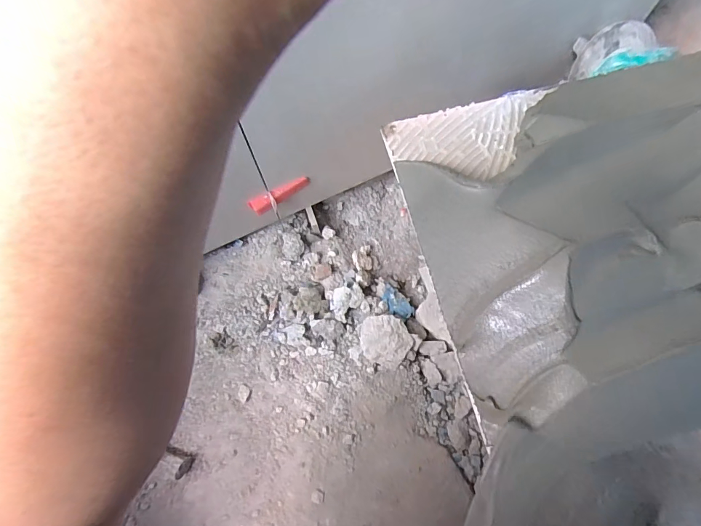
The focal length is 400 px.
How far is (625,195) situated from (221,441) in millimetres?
535

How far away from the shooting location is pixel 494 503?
29.6 centimetres

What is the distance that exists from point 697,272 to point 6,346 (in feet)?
1.420

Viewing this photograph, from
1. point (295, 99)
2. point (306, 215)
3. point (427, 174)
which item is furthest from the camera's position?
point (306, 215)

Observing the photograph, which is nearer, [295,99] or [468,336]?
[468,336]

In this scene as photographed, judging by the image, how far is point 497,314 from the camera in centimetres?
34.2

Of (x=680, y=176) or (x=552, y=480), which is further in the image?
(x=680, y=176)

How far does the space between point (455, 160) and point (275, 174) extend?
0.787 ft

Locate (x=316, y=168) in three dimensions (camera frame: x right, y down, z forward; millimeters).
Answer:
(-49, -137, 582)

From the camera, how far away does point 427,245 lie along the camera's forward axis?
0.382 m

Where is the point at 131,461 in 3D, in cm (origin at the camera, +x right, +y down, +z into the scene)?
(-7.1, 6.5, 13.2)

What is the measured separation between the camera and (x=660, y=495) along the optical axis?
21.33 inches

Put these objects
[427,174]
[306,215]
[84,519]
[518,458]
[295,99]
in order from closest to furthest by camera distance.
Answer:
[84,519] → [518,458] → [427,174] → [295,99] → [306,215]

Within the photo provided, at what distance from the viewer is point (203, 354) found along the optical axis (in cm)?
57.3

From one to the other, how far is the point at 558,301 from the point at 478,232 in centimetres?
8.7

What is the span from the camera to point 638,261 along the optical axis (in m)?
0.335

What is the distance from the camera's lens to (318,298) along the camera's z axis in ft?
1.890

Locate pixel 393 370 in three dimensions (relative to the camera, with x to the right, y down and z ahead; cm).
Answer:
(6.1, 15.2, 56.9)

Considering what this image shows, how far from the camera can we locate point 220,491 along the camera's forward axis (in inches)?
20.42

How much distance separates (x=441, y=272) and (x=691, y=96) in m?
0.296

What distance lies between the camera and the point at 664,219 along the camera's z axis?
13.61 inches

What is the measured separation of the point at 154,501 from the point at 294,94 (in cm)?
54.4

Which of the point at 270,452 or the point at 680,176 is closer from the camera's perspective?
the point at 680,176
